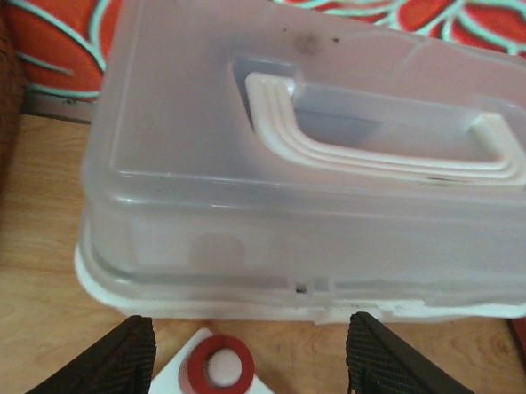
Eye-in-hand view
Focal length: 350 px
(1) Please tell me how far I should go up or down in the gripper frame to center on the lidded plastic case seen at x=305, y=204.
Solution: Up by 2.2 cm.
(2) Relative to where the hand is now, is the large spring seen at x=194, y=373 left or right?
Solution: Left.
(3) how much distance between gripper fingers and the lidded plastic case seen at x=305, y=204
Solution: 4.5 cm.
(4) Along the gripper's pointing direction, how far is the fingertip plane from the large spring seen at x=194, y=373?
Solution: 2.9 cm.
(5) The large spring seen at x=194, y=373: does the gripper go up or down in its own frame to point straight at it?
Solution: Down.
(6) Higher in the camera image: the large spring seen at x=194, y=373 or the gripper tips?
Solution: The gripper tips.
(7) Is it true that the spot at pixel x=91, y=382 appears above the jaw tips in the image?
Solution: No.
